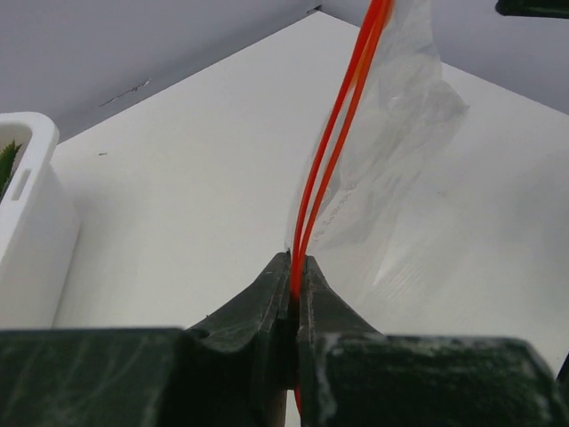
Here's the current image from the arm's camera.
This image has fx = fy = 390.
Give the depth of the point at (x=551, y=152) relative to the camera. Report lengths in centimetres. 55.6
What's the depth to the point at (x=17, y=384) in centimetres? 3.2
Is distance camera to the point at (x=122, y=293) smaller than 34cm? True or false? False
Out of the point at (x=235, y=190) and the point at (x=153, y=279), which is closer in? point at (x=153, y=279)
Checking: how far is the point at (x=40, y=153) from my camera right now in centimetres? 38.1
depth of the point at (x=516, y=310)
Report lengths in centimetres. 40.7
